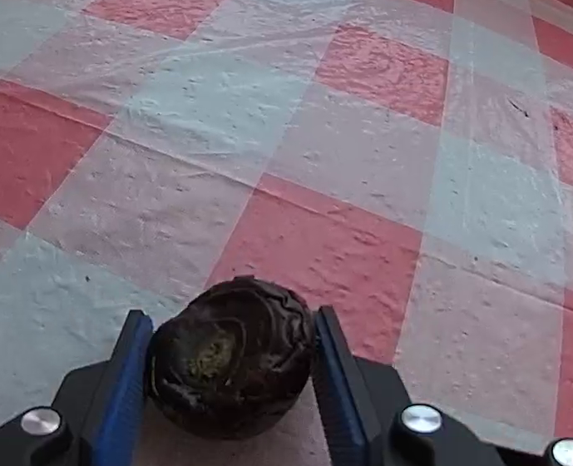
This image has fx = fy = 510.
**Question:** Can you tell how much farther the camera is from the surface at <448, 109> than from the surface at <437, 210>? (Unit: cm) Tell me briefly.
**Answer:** The range offset of the surface at <448, 109> beyond the surface at <437, 210> is 3.6 centimeters.

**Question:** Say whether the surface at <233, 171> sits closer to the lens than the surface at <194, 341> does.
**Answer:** No

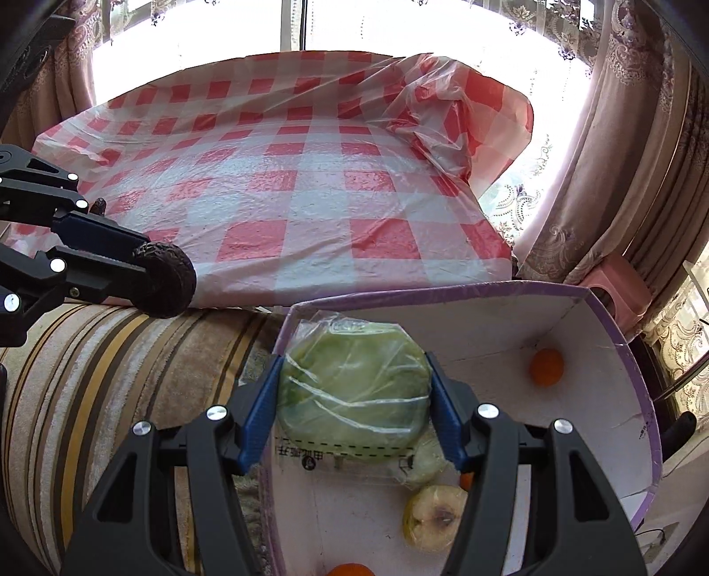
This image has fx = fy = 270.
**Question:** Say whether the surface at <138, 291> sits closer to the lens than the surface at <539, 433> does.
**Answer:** No

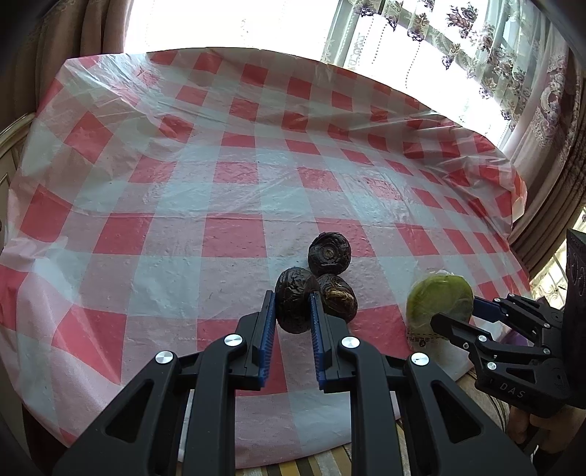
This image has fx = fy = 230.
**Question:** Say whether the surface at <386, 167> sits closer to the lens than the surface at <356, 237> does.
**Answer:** No

